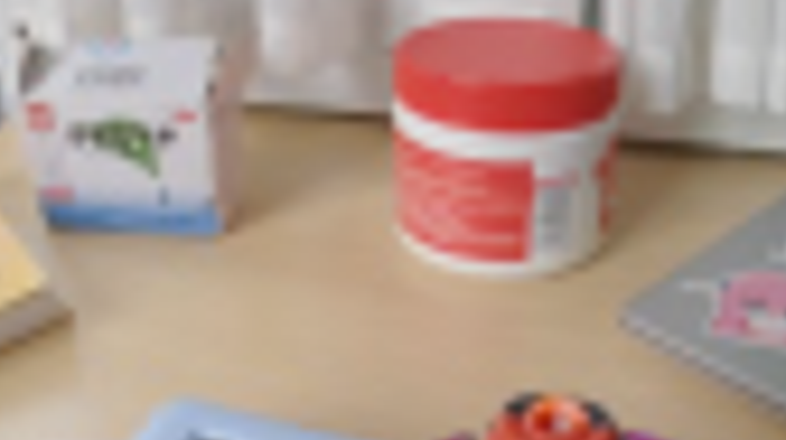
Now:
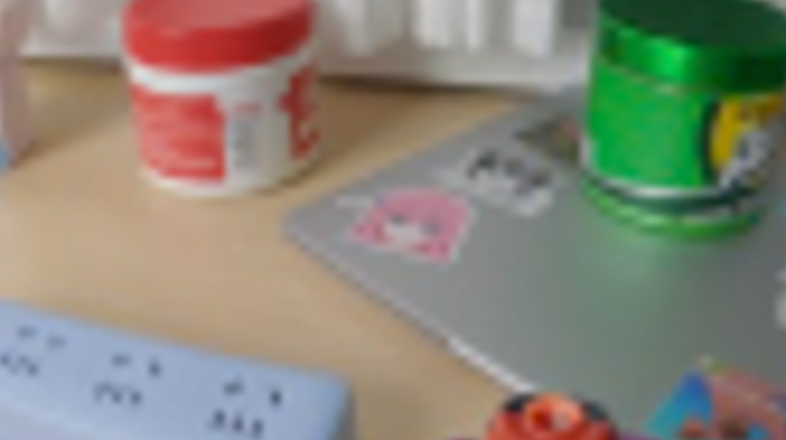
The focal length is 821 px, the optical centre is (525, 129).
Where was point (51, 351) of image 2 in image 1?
out of view
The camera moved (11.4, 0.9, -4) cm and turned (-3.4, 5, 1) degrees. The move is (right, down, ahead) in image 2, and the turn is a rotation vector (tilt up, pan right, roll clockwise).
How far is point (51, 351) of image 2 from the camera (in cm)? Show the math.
Same point in image 1: out of view, so can't triangulate
Estimated depth ≈ 23.0 cm
